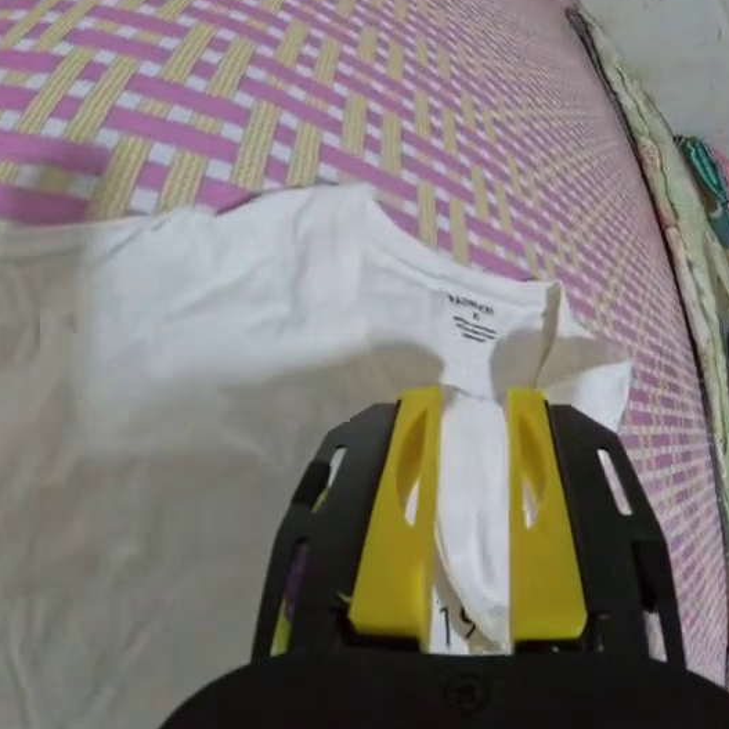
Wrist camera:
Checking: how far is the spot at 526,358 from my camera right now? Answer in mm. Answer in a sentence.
From the lens, the spot at 526,358 is about 303 millimetres away.
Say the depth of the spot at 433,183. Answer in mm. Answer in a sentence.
The spot at 433,183 lies at roughly 306 millimetres from the camera.
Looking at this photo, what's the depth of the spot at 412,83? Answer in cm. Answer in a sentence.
The spot at 412,83 appears at a camera distance of 32.7 centimetres.
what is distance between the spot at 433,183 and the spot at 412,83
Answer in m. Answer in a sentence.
Going straight from the spot at 433,183 to the spot at 412,83 covers 0.125 metres.
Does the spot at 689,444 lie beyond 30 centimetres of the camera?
Yes.
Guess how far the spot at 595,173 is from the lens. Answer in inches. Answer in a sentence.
The spot at 595,173 has a depth from the camera of 23.0 inches.
